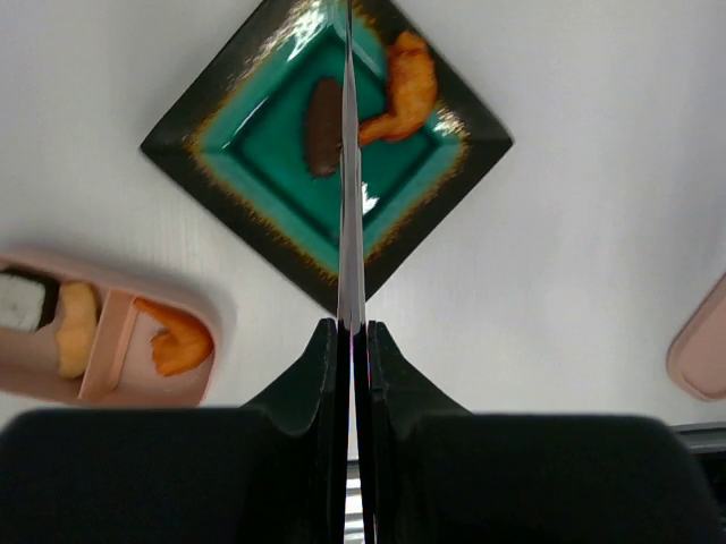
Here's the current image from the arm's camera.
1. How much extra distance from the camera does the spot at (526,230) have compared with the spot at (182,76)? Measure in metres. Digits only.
0.074
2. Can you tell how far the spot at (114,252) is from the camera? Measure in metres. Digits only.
0.350
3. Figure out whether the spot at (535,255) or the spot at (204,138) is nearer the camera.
spot at (204,138)
